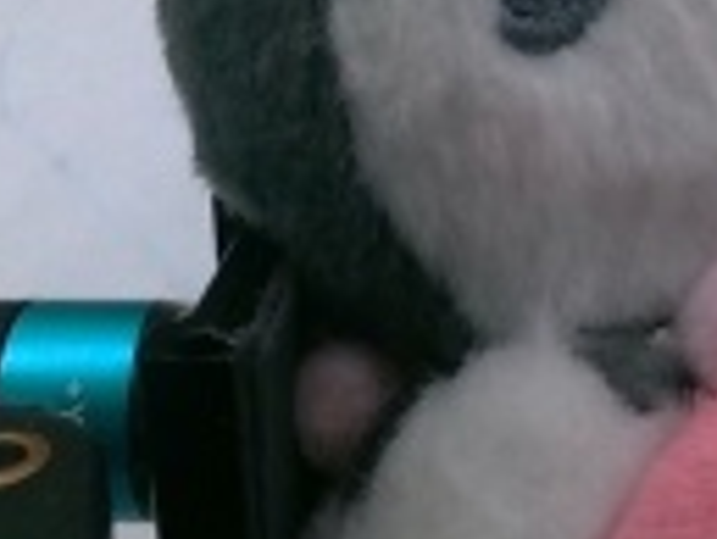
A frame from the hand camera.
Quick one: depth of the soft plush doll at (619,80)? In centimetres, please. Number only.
7.1

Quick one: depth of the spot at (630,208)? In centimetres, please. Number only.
7.3

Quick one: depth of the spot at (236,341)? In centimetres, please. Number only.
7.9

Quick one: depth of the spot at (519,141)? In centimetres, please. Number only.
7.2

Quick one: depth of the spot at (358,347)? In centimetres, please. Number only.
8.5

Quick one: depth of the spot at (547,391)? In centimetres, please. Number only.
7.2

